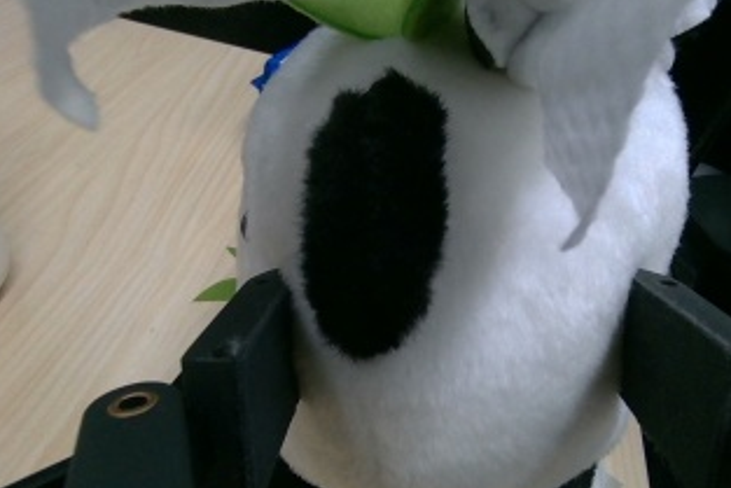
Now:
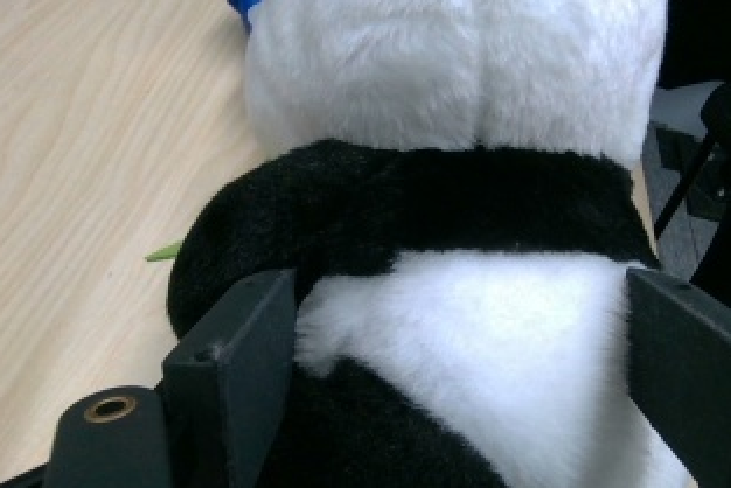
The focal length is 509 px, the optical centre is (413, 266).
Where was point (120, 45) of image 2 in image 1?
[166, 130]
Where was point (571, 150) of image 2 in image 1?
moved
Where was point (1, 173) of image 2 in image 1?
[62, 239]
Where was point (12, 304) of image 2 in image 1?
[69, 353]
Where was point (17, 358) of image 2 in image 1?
[71, 400]
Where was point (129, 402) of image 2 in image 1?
on the gripper
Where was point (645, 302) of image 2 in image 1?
on the gripper
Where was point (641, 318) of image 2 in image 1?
on the gripper
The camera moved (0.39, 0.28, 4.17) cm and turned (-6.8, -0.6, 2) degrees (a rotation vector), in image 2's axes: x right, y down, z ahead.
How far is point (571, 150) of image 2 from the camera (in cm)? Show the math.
Same point in image 1: it moved, so can't triangulate
Depth by eye ≈ 13.5 cm
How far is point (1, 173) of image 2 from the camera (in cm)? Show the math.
Same point in image 1: (62, 239)
Lens distortion: small
Corrected for the turn = (62, 239) rotated by (6.8, 0.6, -2) degrees = (64, 191)
Shift in x = 64 − 1 = 63 px
Pixels from centre = 64 − 413 = -349 px
Depth = (focal length × move right − pixels from centre × move ahead) ÷ shift = (509 × 0.39 − (-349) × 4.17) ÷ 63 = (198.51 − (-1455.33)) ÷ 63 = 1653.84 ÷ 63 = 26.3 cm
